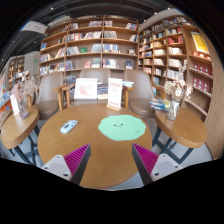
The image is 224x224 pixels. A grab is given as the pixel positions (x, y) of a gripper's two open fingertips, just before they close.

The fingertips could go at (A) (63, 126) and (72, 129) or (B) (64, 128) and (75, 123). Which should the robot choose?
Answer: A

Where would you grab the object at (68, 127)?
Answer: [[64, 124], [77, 126]]

